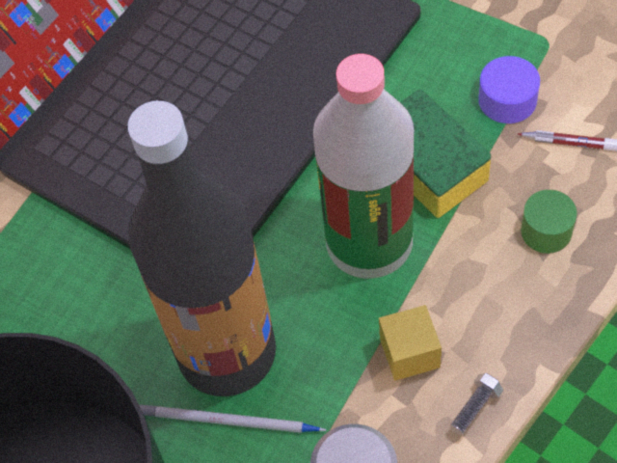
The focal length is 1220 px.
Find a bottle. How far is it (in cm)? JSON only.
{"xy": [198, 261], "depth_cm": 73.8}
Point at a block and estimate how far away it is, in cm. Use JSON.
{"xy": [410, 342], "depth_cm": 88.0}
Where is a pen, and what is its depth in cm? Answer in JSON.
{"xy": [228, 419], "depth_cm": 89.1}
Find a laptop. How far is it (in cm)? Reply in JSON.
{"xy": [190, 62], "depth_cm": 104.8}
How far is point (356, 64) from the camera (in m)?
0.780
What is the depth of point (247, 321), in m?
0.824
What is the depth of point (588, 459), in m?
1.544
